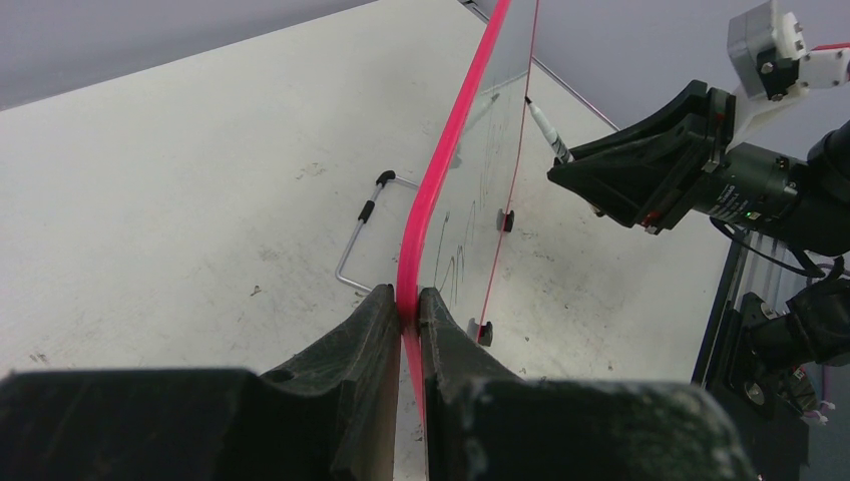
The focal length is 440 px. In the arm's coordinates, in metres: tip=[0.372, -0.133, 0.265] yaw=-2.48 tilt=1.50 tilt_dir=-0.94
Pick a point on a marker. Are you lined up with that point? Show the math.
Marker: at (561, 152)
Where the gripper would land, going straight down: (303, 435)
Gap right in the picture ≈ 0.151 m
Gap up in the picture ≈ 0.198 m
Picture right, in the arm's axes = (cos(yaw), sin(yaw)) = (cos(-2.48), sin(-2.48)) = (-0.789, -0.614)
Picture up, in the arm's axes = (-sin(yaw), cos(yaw)) = (0.614, -0.789)
Move = gap right × picture right + gap up × picture up = 0.151 × (-0.789, -0.614) + 0.198 × (0.614, -0.789) = (0.002, -0.249) m
Goal = tip + move = (0.372, -0.133) + (0.002, -0.249) = (0.374, -0.382) m
Distance to move = √(0.002² + (-0.249)²) = 0.249 m
Lined up (within 0.02 m)? 0.249 ≥ 0.02, so no
